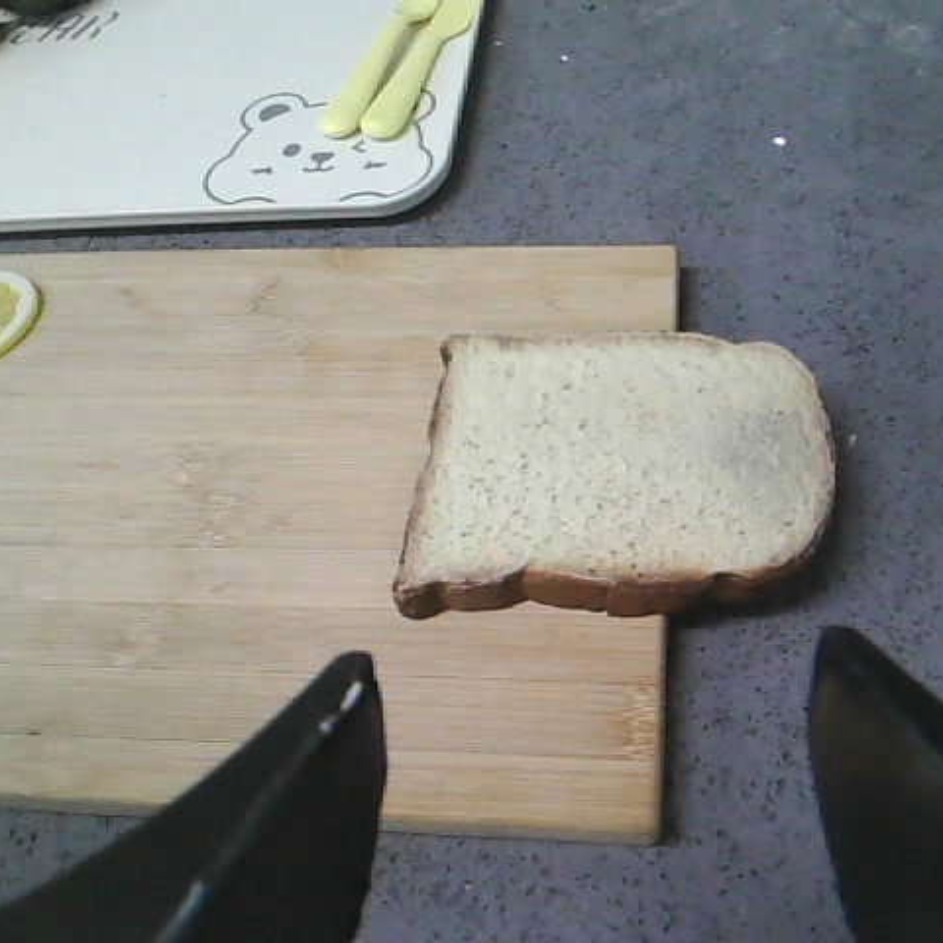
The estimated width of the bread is 136 mm.
